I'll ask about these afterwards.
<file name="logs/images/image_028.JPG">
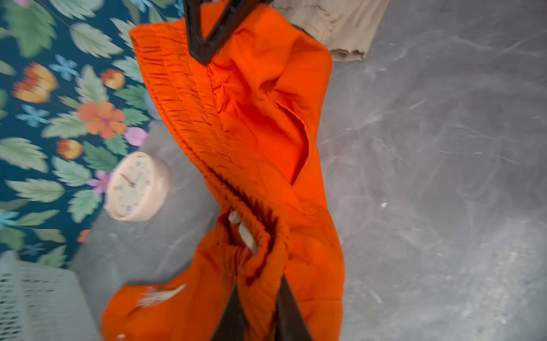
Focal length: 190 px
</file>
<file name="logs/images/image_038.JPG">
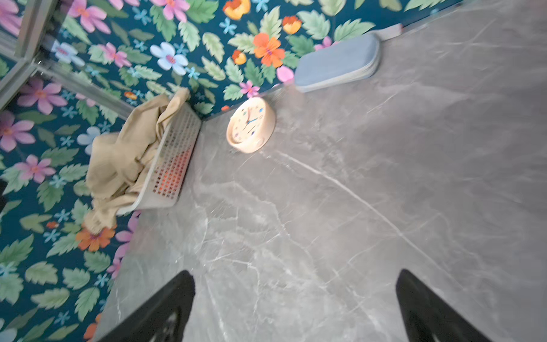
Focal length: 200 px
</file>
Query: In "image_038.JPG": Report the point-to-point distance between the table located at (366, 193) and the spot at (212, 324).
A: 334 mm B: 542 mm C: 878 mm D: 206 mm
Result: A
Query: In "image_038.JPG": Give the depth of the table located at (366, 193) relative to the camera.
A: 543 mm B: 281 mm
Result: B
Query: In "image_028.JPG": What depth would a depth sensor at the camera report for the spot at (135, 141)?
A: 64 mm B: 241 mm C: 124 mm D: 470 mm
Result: D
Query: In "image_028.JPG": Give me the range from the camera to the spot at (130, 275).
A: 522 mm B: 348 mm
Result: B
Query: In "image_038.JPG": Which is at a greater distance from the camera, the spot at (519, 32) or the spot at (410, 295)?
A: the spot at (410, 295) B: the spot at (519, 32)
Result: B
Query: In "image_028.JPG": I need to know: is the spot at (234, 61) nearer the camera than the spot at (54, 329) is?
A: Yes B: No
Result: A
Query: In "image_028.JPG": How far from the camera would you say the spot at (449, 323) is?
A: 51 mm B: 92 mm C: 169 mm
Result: C
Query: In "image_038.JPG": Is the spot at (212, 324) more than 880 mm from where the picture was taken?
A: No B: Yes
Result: A
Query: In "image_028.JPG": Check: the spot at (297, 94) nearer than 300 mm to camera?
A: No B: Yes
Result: B
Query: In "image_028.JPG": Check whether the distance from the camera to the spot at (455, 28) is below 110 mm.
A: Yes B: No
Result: B
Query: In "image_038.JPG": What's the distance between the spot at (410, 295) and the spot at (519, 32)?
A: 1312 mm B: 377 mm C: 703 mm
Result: B
